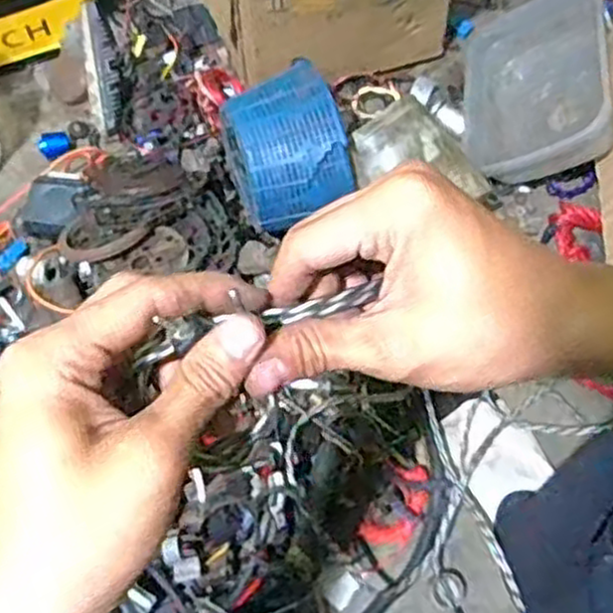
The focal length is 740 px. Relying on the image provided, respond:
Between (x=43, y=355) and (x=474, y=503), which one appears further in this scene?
(x=474, y=503)

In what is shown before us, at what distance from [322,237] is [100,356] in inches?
3.37

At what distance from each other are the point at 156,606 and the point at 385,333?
51.4 cm

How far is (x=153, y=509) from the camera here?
226 millimetres

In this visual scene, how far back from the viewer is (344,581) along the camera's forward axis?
0.731m

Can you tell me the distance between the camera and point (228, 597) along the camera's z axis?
0.667 m

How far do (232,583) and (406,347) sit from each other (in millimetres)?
477

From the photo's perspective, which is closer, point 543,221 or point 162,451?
point 162,451

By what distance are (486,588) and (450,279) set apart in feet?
1.906

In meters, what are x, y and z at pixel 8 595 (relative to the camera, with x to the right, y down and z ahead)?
(-0.083, 0.080, 0.217)

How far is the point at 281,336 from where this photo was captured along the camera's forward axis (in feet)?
0.871

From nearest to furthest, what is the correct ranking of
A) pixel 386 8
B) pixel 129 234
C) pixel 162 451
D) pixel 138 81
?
pixel 162 451 → pixel 129 234 → pixel 386 8 → pixel 138 81

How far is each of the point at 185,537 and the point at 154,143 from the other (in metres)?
0.451

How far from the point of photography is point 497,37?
921 millimetres

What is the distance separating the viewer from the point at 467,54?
3.098 feet

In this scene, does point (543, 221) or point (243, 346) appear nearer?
point (243, 346)

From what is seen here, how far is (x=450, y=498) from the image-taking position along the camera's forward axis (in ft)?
2.415

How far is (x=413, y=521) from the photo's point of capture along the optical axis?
29.21 inches

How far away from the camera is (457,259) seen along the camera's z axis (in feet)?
0.812

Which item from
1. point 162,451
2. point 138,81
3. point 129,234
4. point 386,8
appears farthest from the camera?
point 138,81

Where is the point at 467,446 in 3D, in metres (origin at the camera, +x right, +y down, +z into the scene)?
(0.156, 0.133, 0.739)

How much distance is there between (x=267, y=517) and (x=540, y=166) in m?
0.478

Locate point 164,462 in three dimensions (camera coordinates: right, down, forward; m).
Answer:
(-0.043, 0.046, 0.229)
